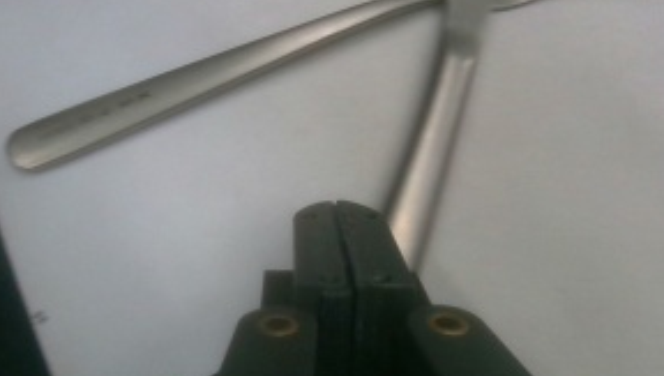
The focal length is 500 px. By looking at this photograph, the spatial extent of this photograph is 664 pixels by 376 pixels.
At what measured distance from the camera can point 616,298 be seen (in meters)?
0.123

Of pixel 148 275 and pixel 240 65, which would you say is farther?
pixel 240 65

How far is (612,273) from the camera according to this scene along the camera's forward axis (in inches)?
4.92

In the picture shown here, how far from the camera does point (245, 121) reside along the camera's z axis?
0.429 ft

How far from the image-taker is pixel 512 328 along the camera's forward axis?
0.118 m

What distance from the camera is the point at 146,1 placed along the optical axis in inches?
5.62

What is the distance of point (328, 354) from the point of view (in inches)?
2.94

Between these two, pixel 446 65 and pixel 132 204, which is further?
pixel 446 65

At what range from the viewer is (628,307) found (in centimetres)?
12.2

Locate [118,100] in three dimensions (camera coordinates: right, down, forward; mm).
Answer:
(-56, -23, 129)

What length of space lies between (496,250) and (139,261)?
0.281 ft

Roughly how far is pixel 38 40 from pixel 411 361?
0.432ft

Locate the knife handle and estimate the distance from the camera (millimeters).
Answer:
(434,139), 134 millimeters

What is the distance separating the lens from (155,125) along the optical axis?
0.420ft

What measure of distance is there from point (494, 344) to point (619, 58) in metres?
0.116

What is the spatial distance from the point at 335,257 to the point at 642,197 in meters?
0.093

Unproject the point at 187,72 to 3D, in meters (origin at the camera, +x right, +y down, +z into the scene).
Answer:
(-0.039, -0.031, 0.133)

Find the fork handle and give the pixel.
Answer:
(227,74)
